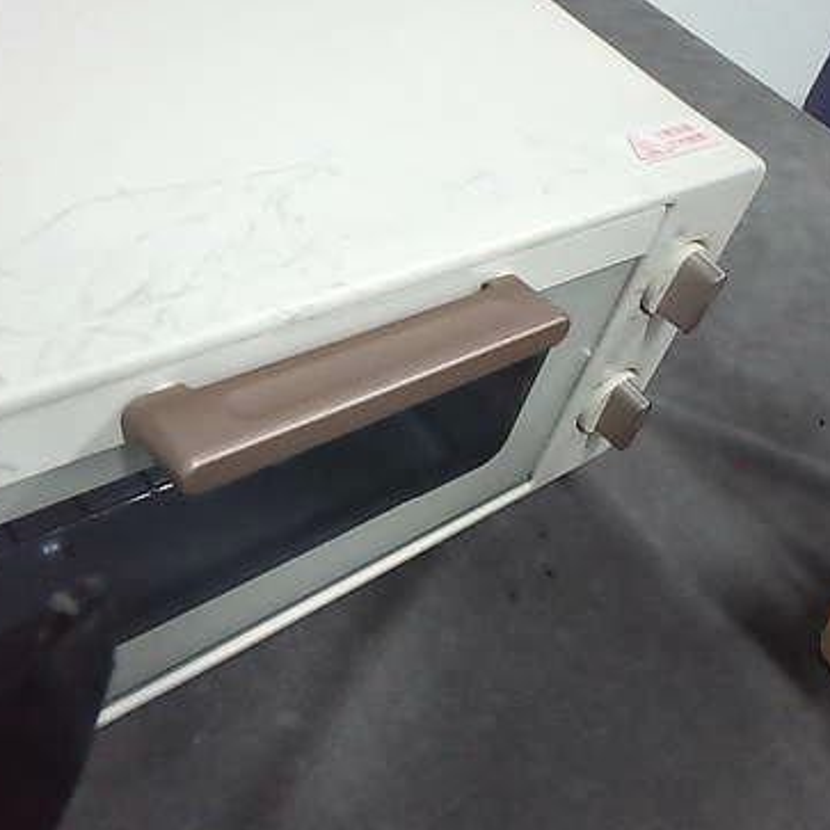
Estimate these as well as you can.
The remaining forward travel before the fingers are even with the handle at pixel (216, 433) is 0.119 m.
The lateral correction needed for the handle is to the left.
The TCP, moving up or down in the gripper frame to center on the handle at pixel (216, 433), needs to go 0.031 m down.
